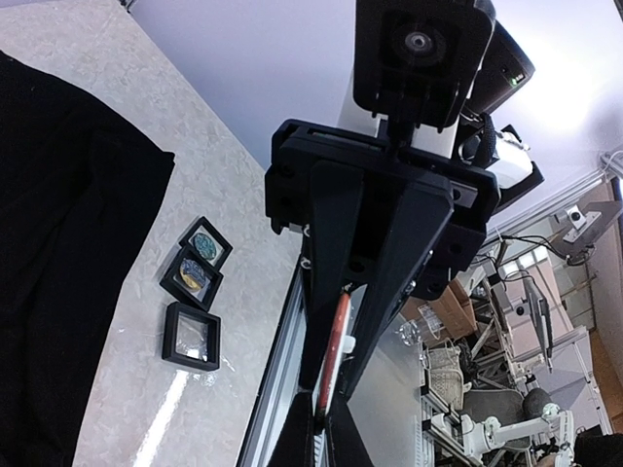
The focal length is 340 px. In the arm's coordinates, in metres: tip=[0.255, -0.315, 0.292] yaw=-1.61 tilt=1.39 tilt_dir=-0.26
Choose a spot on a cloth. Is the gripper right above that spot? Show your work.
Cloth: at (85, 179)
Going straight down, the gripper lands at: (74, 440)
Error right in the picture ≈ -0.111 m (measured in the arm's xy plane; from this camera angle, the point appears right of the landing spot)
Error up in the picture ≈ 0.261 m
Picture right, in the arm's axes = (cos(yaw), sin(yaw)) = (cos(-1.61), sin(-1.61)) = (-0.039, -0.999)
Picture up, in the arm's axes = (-sin(yaw), cos(yaw)) = (0.999, -0.039)
Move = error right × picture right + error up × picture up = -0.111 × (-0.039, -0.999) + 0.261 × (0.999, -0.039) = (0.265, 0.101) m
Target = tip + move = (0.255, -0.315) + (0.265, 0.101) = (0.520, -0.214) m
Length of the move = √(0.265² + 0.101²) = 0.284 m
Lined up (within 0.02 m)? 0.284 ≥ 0.02, so no
